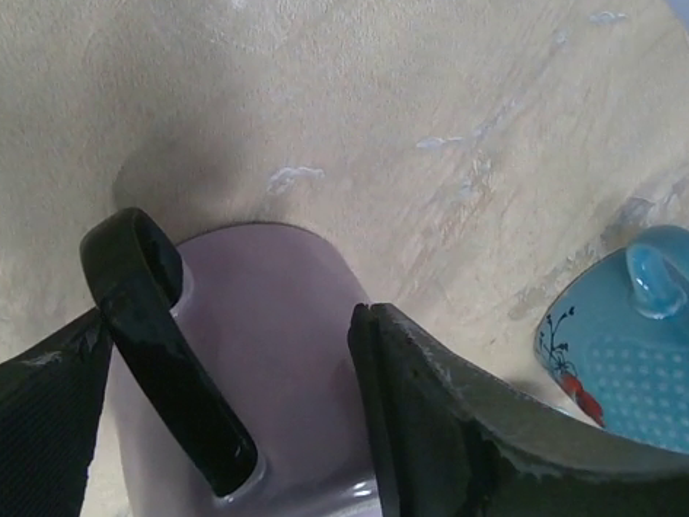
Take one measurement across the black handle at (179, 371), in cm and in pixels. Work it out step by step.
True size ≈ 6.5 cm
Endpoints: (110, 217), (234, 491)
Apparent size = √((234 - 110)² + (491 - 217)²) = 301 px
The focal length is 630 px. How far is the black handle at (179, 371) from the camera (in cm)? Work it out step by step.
Depth = focal length · true size / apparent size = 630 · 6.5 / 301 = 13.6 cm
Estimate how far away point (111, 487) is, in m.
0.24
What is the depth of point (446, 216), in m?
0.22
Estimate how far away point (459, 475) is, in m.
0.09
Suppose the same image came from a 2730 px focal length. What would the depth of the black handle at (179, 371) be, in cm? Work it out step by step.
Depth = focal length · true size / apparent size = 2730 · 6.5 / 301 = 59.0 cm
